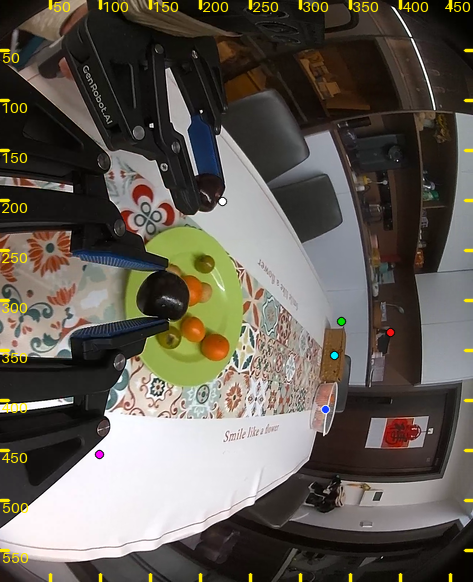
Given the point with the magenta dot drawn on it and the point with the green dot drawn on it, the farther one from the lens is the point with the green dot drawn on it.
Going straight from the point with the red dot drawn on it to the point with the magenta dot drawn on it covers 2.385 m.
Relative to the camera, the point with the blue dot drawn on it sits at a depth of 0.806 m.
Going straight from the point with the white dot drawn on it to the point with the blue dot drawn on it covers 0.903 m.
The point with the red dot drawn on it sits 1.731 m from the camera.
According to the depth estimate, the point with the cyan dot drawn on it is 0.938 m from the camera.
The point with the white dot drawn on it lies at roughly 0.408 m from the camera.
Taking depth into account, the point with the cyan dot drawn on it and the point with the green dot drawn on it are 1.071 m apart.
